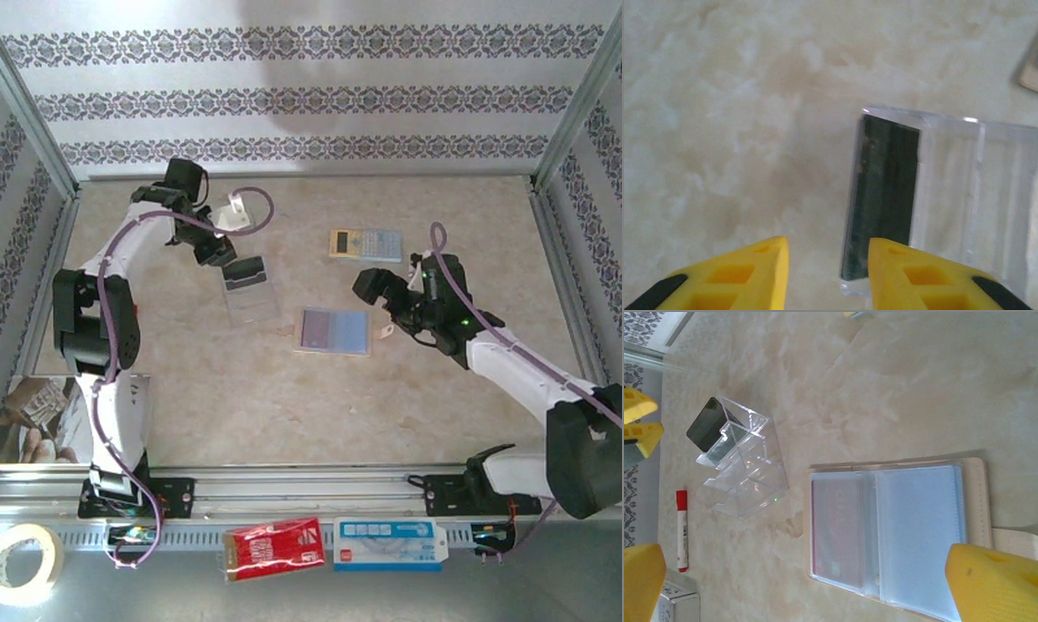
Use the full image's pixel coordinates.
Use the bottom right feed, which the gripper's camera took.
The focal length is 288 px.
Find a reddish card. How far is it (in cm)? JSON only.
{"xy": [837, 528], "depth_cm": 24.5}
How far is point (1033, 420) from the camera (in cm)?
15.6
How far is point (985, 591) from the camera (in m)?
0.075
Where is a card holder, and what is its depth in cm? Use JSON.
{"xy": [914, 520], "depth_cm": 19.3}
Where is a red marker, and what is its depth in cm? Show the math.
Position in the image: (681, 528)
Opposite edges: (681, 490), (683, 571)
Size in the image = sqrt((683 - 681)^2 + (571 - 490)^2) = 81 px
True size: about 14.5 cm
Distance from the camera = focal length * true size / size in the image = 288 * 14.5 / 81 = 51.6 cm
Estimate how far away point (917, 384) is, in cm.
20.9
